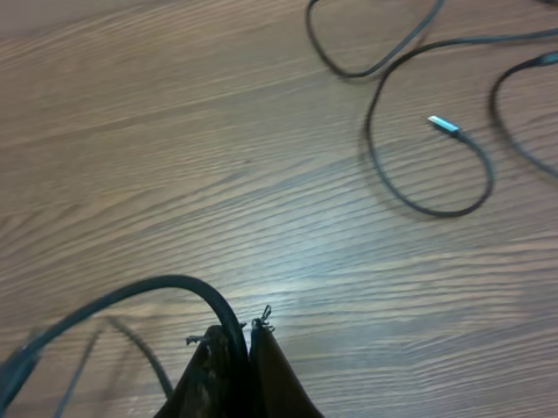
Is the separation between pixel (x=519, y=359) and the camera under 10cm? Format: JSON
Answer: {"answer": false}
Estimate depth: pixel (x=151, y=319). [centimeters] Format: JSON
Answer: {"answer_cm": 35.9}
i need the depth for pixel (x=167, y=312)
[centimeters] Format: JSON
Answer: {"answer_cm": 36.0}
